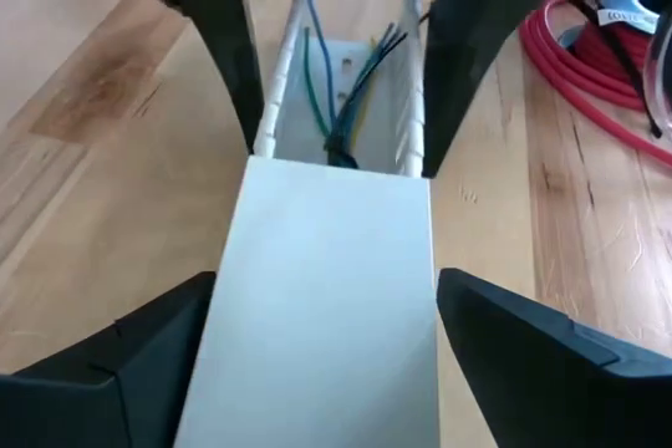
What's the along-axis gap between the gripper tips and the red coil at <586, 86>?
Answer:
11.8 centimetres
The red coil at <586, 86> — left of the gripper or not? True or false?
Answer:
false
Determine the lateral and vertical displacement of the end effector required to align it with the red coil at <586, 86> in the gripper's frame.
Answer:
right 13.1 centimetres, up 5.0 centimetres
